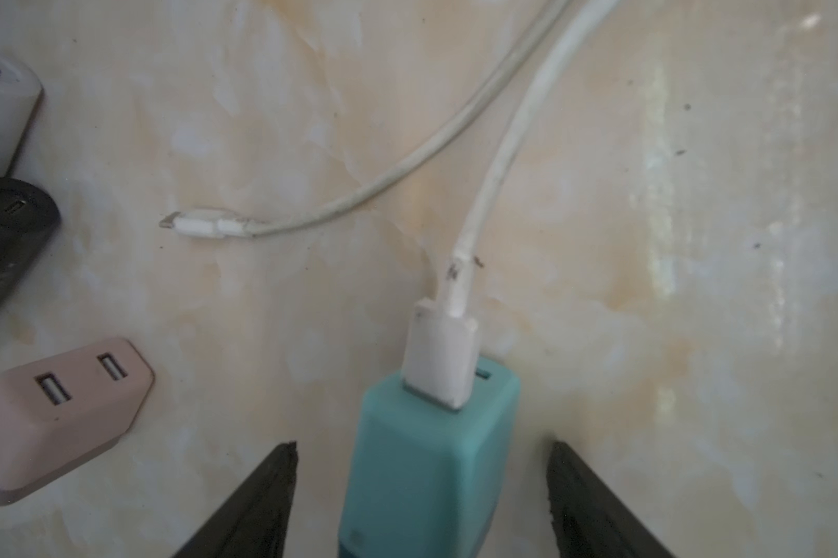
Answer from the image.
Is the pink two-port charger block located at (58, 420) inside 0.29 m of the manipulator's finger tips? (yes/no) yes
